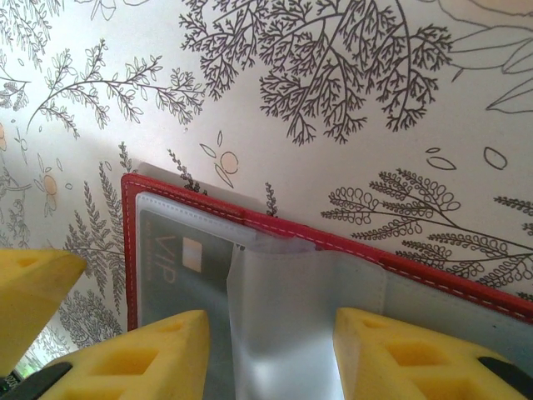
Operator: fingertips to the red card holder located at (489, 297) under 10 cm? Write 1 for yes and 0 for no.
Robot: 1
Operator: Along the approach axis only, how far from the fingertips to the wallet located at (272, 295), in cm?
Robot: 0.7 cm
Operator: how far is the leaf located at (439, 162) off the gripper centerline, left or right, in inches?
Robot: 1.5 in to the right
